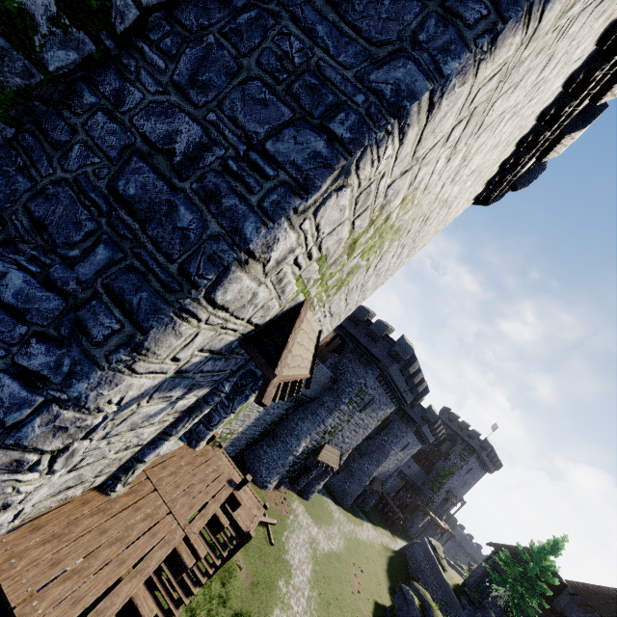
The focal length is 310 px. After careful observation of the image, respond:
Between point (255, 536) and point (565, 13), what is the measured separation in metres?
25.2

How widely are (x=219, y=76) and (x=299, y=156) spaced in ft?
4.56

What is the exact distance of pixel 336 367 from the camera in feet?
92.9

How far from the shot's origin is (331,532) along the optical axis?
30.4 metres

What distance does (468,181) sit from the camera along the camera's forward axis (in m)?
8.30

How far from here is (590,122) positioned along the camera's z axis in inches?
399

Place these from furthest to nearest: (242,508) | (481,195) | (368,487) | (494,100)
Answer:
(368,487), (242,508), (481,195), (494,100)

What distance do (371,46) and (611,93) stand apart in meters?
10.1

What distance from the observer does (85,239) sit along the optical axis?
3.13 meters

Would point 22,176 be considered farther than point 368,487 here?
No

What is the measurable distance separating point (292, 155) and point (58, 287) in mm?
2637

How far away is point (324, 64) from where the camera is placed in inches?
129

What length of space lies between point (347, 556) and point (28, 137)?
121ft

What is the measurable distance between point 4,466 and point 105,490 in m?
3.27

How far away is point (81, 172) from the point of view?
3301 millimetres

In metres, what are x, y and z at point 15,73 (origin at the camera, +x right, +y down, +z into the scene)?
(-2.99, -2.40, 3.15)

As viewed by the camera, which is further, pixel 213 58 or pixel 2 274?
pixel 213 58

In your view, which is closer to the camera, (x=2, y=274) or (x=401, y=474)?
(x=2, y=274)

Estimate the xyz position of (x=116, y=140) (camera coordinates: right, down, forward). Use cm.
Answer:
(-208, -182, 334)

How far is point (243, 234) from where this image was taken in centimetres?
305

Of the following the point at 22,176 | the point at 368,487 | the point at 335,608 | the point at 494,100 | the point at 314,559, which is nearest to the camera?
the point at 22,176

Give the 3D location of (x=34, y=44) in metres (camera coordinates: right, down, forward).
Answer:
(-2.75, -2.64, 3.09)

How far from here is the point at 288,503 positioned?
27.4 m
